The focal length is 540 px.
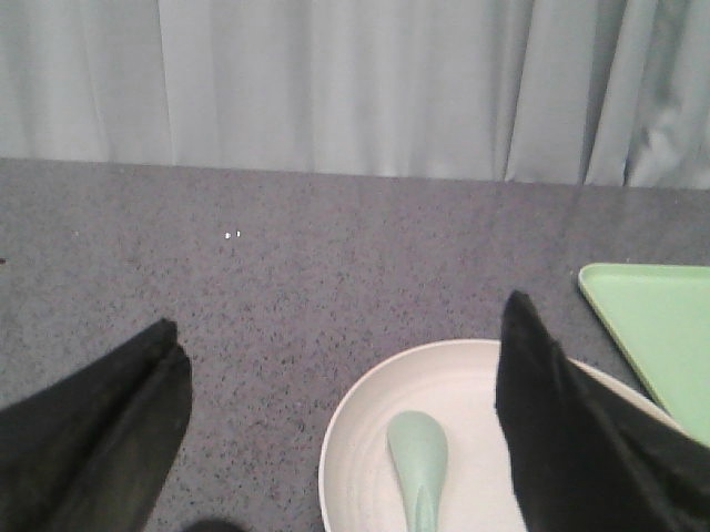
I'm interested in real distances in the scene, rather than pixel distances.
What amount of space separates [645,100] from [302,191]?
454 millimetres

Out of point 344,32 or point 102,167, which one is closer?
point 344,32

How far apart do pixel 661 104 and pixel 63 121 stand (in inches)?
30.00

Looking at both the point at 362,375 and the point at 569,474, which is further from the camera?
the point at 362,375

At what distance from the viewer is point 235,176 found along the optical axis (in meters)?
0.705

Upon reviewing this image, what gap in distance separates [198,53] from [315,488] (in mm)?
523

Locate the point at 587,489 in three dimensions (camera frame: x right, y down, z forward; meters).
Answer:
(0.034, 0.036, 0.079)

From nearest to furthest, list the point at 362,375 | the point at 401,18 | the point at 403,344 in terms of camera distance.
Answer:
1. the point at 362,375
2. the point at 403,344
3. the point at 401,18

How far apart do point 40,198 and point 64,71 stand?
0.163 m

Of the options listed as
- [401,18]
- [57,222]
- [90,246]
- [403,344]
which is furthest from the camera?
[401,18]

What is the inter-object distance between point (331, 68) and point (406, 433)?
1.555ft

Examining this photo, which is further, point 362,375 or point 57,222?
point 57,222

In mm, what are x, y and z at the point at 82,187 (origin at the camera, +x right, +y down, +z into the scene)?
(-324, -63, 649)

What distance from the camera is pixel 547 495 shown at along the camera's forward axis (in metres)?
0.091

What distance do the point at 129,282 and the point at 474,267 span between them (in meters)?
0.324

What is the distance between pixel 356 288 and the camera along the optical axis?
49.7 cm

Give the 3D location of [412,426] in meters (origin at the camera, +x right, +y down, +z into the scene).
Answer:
(0.035, 0.116, 0.342)

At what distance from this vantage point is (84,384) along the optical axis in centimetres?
8.0

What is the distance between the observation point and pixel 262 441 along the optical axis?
1.136ft

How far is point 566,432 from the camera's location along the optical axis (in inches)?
3.40

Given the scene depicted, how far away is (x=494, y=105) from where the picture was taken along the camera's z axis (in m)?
0.694

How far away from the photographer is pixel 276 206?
634mm

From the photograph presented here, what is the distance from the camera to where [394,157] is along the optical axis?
0.729 metres
